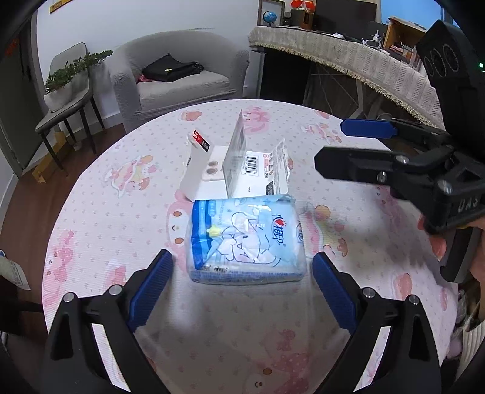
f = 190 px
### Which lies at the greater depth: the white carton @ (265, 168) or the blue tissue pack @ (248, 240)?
The white carton

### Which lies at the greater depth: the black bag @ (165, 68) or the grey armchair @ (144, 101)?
The black bag

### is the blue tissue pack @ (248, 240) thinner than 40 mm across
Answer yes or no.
No

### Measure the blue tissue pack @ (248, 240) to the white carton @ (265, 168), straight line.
Roughly 87 mm

